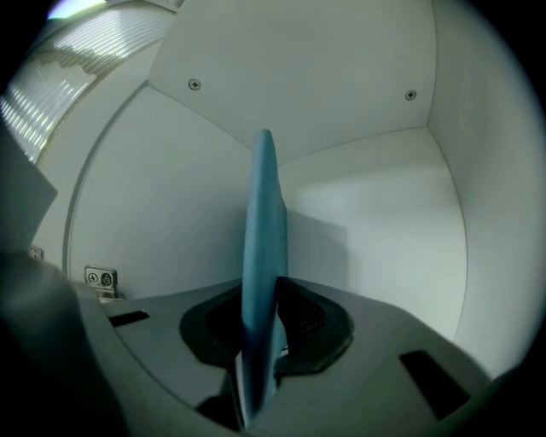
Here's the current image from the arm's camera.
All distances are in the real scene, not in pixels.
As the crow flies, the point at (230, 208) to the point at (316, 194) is 0.12m.
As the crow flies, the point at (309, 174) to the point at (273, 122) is 0.09m.
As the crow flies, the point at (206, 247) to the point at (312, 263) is 0.13m.
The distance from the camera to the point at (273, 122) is 0.15m.
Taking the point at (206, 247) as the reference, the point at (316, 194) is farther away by 0.05m.
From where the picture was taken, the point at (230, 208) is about 0.16m away.
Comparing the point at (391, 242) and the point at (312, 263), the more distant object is the point at (312, 263).
